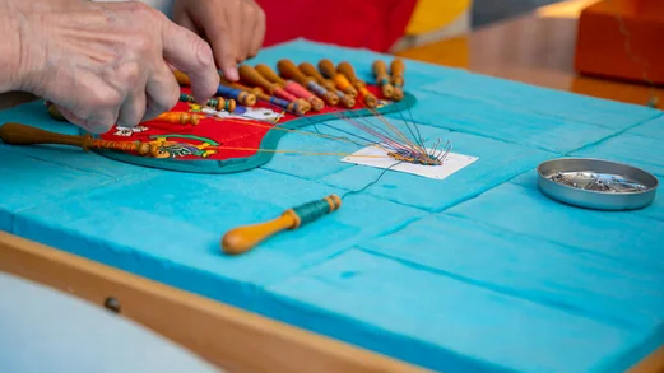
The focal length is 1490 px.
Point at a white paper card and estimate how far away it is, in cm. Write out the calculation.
Location: (409, 167)
Edge pixels: (343, 158), (474, 162)
Size in the image = sqrt((474 - 343)^2 + (162 - 158)^2) = 131 px
Real size ≈ 9.1 cm
Distance = focal length * real size / size in the image = 1490 * 9.1 / 131 = 103.5 cm
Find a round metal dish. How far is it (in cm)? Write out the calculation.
Location: (597, 183)
Edge pixels: (539, 176), (655, 191)
Size in the image = sqrt((655 - 539)^2 + (191 - 176)^2) = 117 px
Real size ≈ 7.7 cm
Distance = focal length * real size / size in the image = 1490 * 7.7 / 117 = 98.1 cm
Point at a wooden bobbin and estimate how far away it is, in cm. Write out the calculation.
Location: (278, 224)
Edge pixels: (222, 247), (340, 200)
Size in the image = sqrt((340 - 222)^2 + (247 - 200)^2) = 127 px
Real size ≈ 7.6 cm
Distance = focal length * real size / size in the image = 1490 * 7.6 / 127 = 89.2 cm
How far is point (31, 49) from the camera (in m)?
0.911
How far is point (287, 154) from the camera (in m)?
1.039
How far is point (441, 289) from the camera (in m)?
0.827
